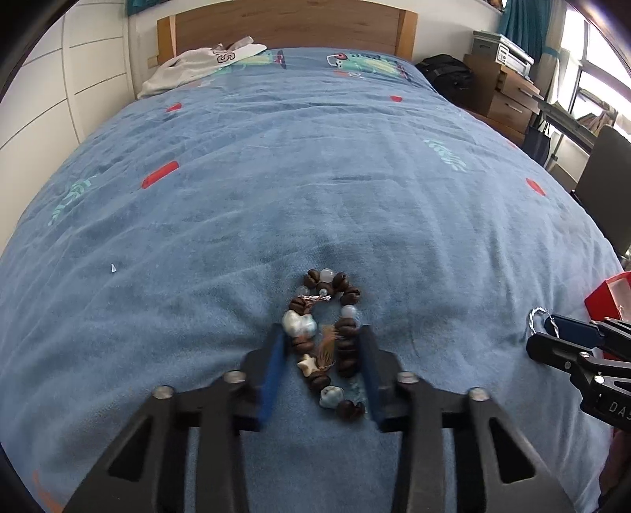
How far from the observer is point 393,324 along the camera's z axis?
4.64 inches

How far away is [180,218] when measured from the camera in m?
0.158

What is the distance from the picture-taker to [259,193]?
6.98 inches

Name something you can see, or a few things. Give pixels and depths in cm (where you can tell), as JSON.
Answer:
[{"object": "blue bedspread", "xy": [315, 177], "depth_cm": 19.5}, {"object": "brown beaded bracelet", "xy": [323, 336]}]

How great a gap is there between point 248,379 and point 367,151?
244mm

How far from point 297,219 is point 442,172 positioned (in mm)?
186

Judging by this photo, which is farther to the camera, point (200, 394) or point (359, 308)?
point (359, 308)

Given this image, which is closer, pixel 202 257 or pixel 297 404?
pixel 297 404

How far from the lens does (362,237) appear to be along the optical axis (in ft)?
0.500

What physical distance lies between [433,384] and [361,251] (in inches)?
3.41

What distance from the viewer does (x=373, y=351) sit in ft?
0.296

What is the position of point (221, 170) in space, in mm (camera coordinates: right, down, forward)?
(-92, -91, 200)

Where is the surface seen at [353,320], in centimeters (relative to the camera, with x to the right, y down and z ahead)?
(1.6, 2.5, 11.4)

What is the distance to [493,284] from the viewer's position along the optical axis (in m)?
0.139

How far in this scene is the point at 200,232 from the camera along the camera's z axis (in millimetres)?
150

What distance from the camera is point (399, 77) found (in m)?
0.787

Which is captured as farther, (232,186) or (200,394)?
(232,186)

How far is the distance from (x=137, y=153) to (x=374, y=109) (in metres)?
0.401
